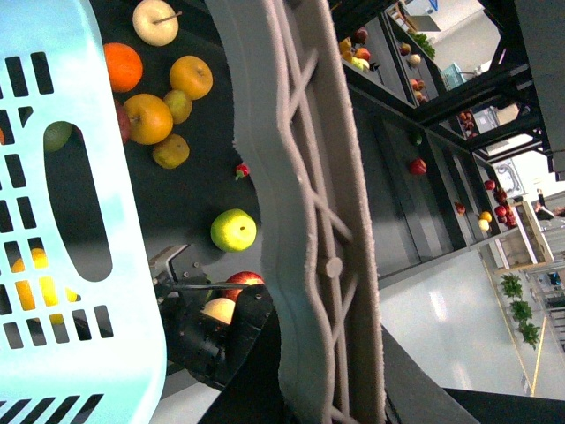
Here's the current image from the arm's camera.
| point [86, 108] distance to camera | 21.9 cm |
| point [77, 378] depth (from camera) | 23.3 cm |
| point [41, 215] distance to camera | 23.2 cm |
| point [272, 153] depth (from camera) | 6.6 cm |
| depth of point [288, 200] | 6.6 cm |
